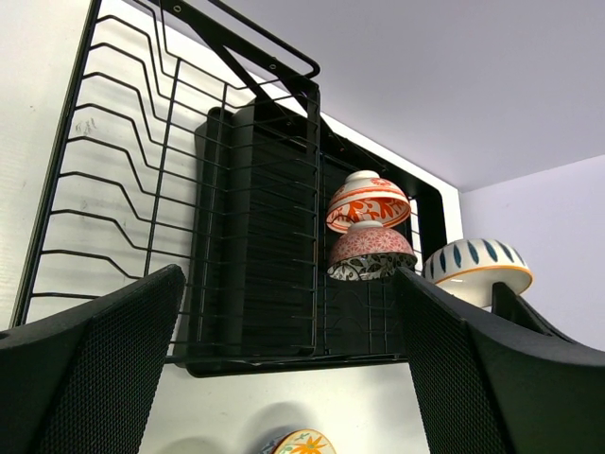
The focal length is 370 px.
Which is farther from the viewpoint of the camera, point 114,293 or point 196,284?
point 196,284

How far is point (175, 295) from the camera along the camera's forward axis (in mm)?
140

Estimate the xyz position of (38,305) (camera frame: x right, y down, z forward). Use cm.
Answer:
(-22.9, 6.7, 31.8)

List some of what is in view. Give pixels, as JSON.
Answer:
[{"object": "red-orange patterned bowl", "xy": [368, 200]}, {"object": "pink-red patterned bowl", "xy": [371, 253]}]

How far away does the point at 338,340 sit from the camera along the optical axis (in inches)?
19.99

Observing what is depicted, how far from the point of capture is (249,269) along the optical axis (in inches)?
17.37

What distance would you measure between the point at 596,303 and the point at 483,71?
0.545 m

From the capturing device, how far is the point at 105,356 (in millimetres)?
91

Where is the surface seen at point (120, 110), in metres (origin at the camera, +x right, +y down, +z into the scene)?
(-0.198, -0.131, 0.402)

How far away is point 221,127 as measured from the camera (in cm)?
39.2

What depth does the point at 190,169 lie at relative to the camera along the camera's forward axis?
44.6cm

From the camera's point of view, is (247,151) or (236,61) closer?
(236,61)

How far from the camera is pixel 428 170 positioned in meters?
0.866

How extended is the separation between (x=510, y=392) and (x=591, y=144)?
2.924 feet

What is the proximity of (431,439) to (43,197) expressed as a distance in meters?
0.219

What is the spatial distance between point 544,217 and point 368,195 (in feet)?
2.007

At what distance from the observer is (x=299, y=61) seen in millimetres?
512

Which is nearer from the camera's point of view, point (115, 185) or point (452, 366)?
point (452, 366)
